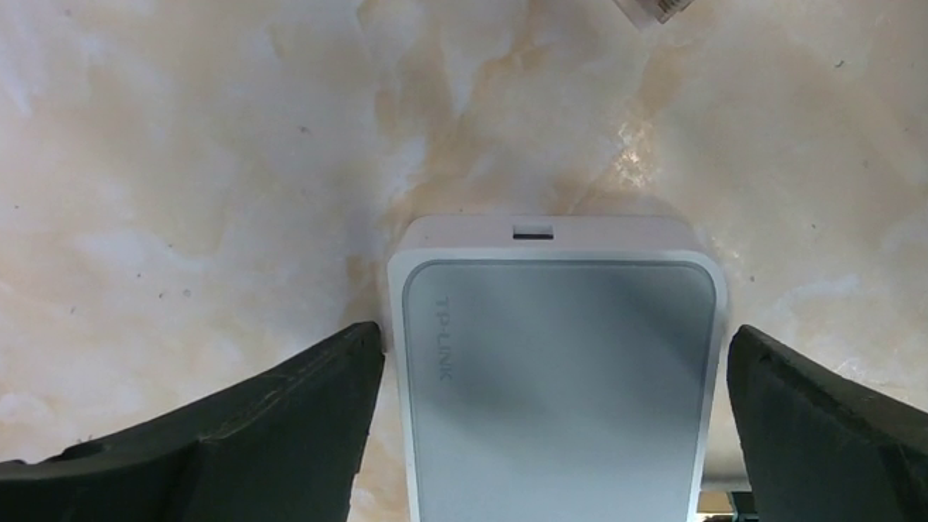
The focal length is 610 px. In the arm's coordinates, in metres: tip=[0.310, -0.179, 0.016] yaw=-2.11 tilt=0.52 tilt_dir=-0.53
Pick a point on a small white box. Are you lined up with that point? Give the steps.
Small white box: pixel (560, 312)
Where the gripper would land: (547, 341)
Offset right in the image: about 0.002 m
Offset up in the image: about 0.018 m
Image right, in the arm's axes = (cos(yaw), sin(yaw)) = (cos(-2.11), sin(-2.11)) = (-0.513, -0.858)
Image up, in the arm's axes = (-sin(yaw), cos(yaw)) = (0.858, -0.513)
Move = offset right * image right + offset up * image up = 0.002 * (-0.513, -0.858) + 0.018 * (0.858, -0.513) = (0.014, -0.011) m
New position = tip + move = (0.310, -0.179) + (0.014, -0.011) = (0.324, -0.190) m
Length of the move = sqrt(0.014^2 + (-0.011)^2) = 0.018 m
Lined up (within 0.02 m)? 0.018 < 0.02, so yes
